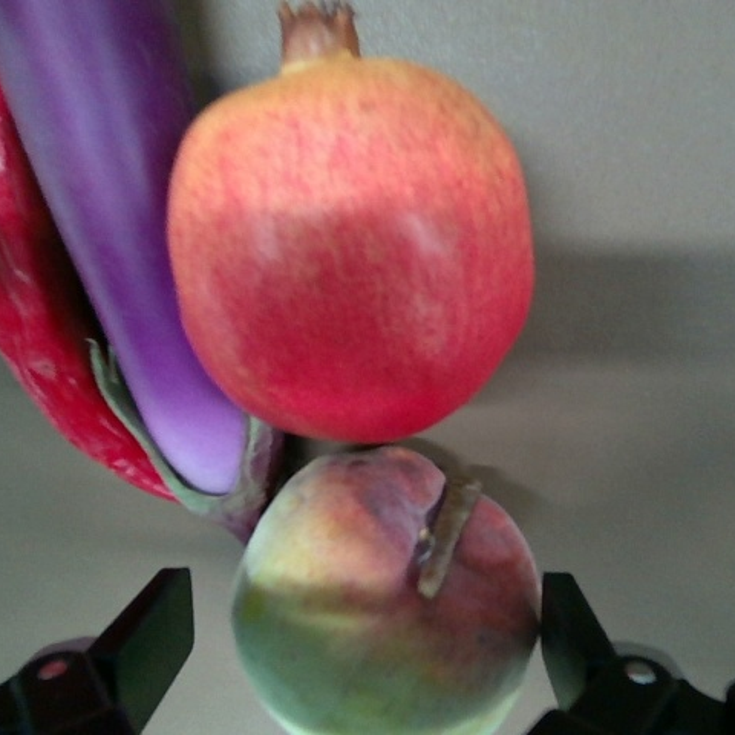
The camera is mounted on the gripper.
> how far from the peach located at (357, 642) are the gripper tips right now
about 4.1 cm
